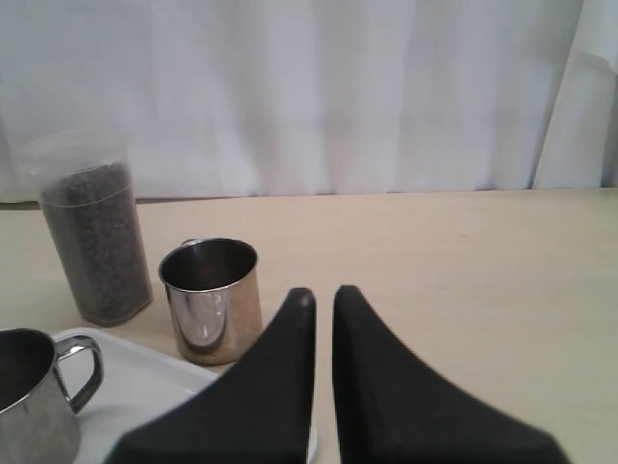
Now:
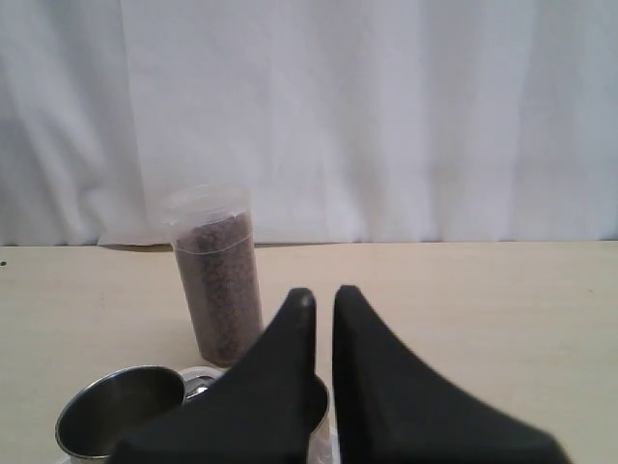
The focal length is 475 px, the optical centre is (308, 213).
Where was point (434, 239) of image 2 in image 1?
[327, 191]
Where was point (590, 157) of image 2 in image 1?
[467, 112]
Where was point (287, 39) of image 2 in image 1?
out of view
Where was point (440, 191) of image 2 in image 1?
[333, 144]
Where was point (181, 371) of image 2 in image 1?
[55, 334]
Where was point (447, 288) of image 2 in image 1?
[337, 238]
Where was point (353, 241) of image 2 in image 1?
[248, 195]
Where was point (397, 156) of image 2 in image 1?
[290, 107]
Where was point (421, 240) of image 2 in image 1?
[315, 193]
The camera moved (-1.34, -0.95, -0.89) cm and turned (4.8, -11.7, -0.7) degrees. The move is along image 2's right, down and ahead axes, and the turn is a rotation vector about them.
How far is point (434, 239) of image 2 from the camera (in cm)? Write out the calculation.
Match in image 1: (327, 191)
Lens distortion: small
Corrected for the turn = (327, 191) rotated by (-4.8, 11.7, 0.7) degrees = (426, 232)
Shift in x = 426 − 434 = -8 px, too small to triangulate
Estimated depth ≈ 71.7 cm
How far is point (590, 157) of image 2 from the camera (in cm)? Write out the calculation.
Match in image 1: (467, 112)
Lens distortion: small
Corrected for the turn = (467, 112) rotated by (-4.8, 11.7, 0.7) degrees = (582, 148)
Shift in y = 148 − 157 = -9 px, too small to triangulate
Estimated depth ≈ 63.3 cm
